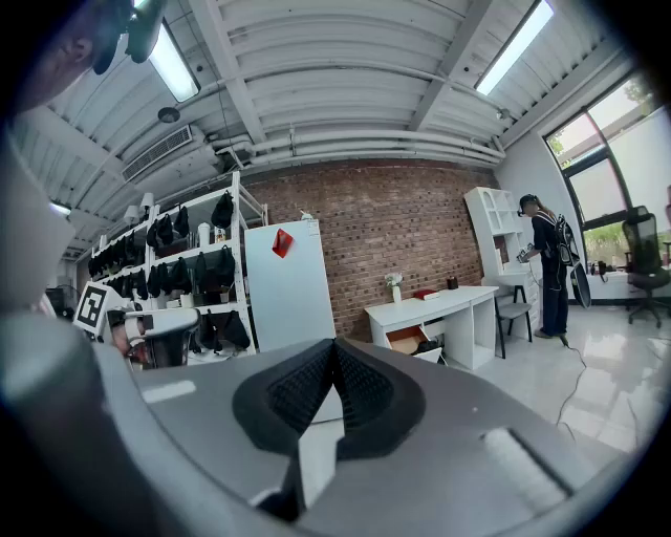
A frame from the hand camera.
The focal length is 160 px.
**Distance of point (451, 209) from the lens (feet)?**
6.0ft.

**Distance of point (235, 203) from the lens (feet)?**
3.3ft.

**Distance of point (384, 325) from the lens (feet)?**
3.4ft.

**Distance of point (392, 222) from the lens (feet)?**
5.8ft.

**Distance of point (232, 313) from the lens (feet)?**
3.0ft.

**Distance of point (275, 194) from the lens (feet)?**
5.7ft.

